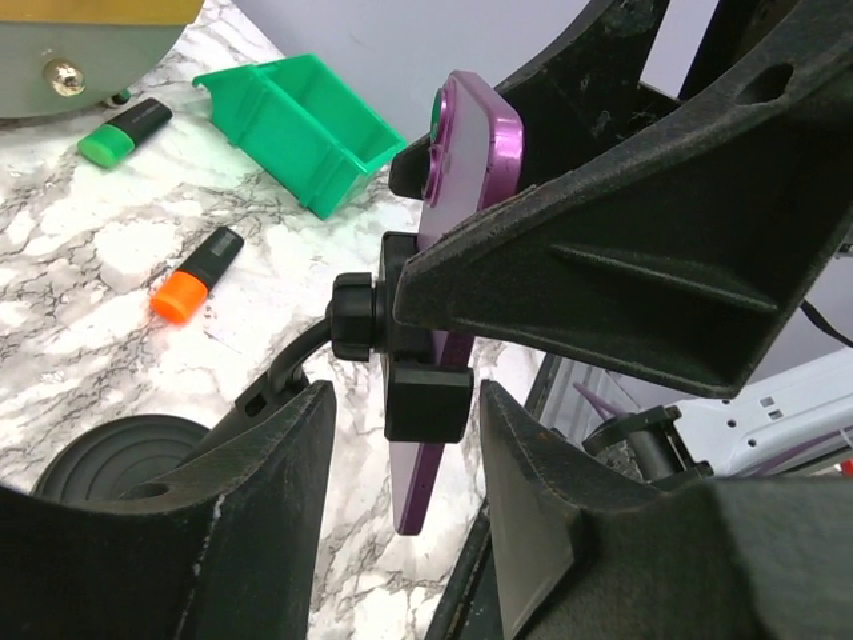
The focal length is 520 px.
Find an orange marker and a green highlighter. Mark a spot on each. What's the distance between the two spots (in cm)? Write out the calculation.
Orange marker: pixel (184, 292), depth: about 35.8 cm
Green highlighter: pixel (116, 139), depth: about 39.7 cm
Gap across the image: about 14.0 cm
Depth gap = 39.7 - 35.8 = 3.9 cm
Straight-line distance = sqrt(gap across the image^2 + depth gap^2) = sqrt(14.0^2 + 3.9^2) = 14.5 cm
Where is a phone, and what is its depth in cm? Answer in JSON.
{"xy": [475, 130], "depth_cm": 12.0}
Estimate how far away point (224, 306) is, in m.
0.394
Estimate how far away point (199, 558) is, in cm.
6.1
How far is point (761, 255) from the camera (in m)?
0.110
